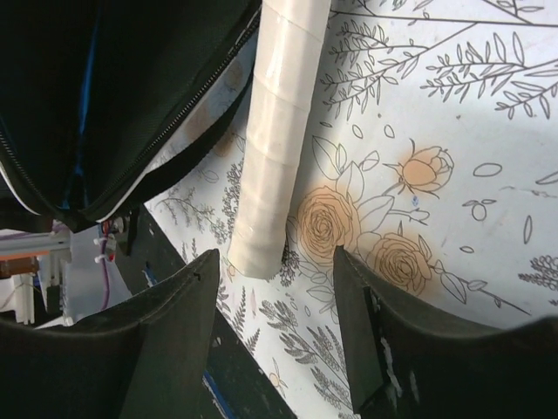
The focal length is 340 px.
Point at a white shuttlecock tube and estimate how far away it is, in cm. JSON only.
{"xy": [293, 25], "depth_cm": 12.8}
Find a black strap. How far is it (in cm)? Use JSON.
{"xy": [163, 178], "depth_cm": 21.7}
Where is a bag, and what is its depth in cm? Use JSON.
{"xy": [103, 78], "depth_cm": 20.0}
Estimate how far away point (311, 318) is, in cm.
17.6
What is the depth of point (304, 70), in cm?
13.6
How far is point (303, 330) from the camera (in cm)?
18.2
